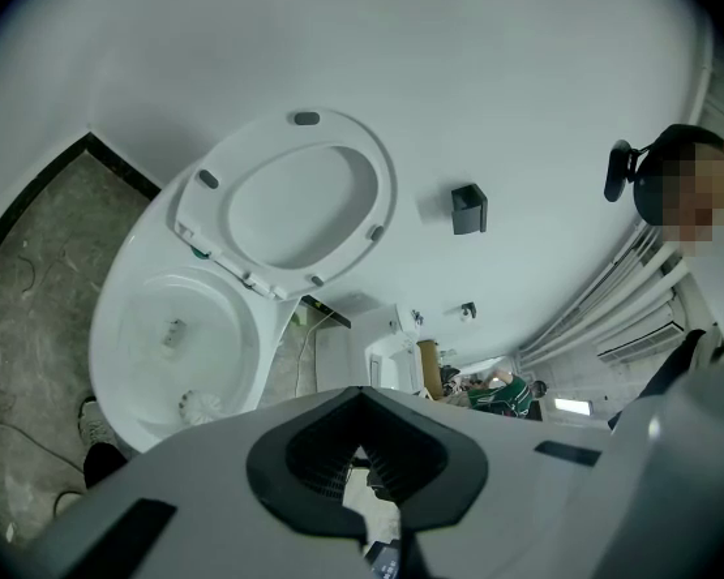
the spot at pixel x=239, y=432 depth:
5.9 cm
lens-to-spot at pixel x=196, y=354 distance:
42.2 cm
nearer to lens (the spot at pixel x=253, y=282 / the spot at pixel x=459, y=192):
the spot at pixel x=253, y=282
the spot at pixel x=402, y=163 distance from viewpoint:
59.0 cm
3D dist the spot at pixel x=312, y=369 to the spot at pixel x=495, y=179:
137.8 cm
